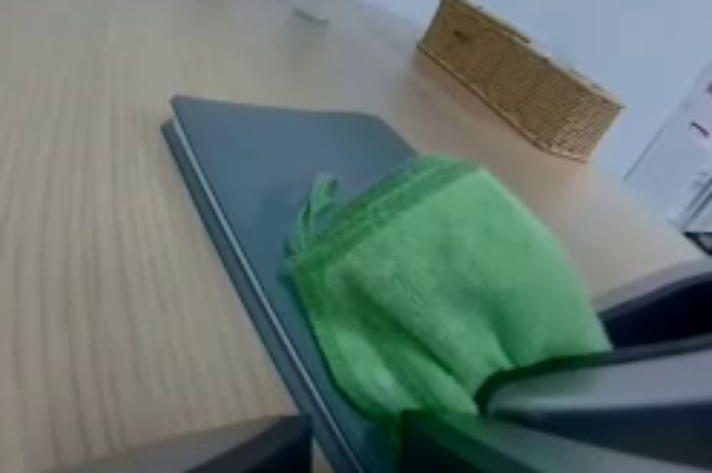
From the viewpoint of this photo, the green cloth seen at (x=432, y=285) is 4.1 in away.
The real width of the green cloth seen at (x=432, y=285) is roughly 2.7 in.
